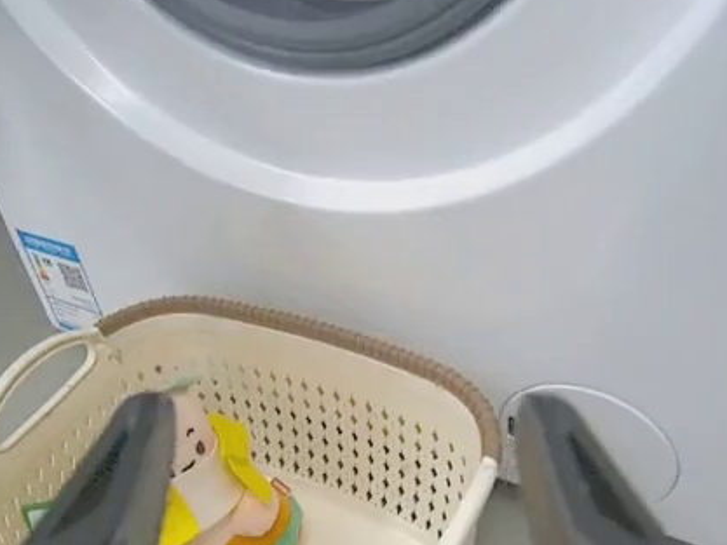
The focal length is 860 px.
**Question:** Depth estimate for the washing machine at (518,188), please. In mm, please.
**Answer:** 453 mm

**Question:** Calculate the distance from the surface at (469,324) to the surface at (77,321). In mm, please.
**Answer:** 404 mm

